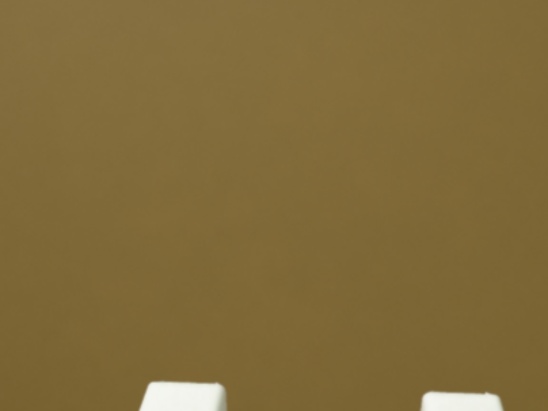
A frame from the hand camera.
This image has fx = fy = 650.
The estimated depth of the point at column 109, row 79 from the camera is 9.4 in.
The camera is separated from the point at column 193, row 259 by 10.0 in.
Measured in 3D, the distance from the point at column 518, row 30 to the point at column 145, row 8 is 5.2 in.
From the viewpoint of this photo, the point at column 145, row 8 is 9.2 in away.
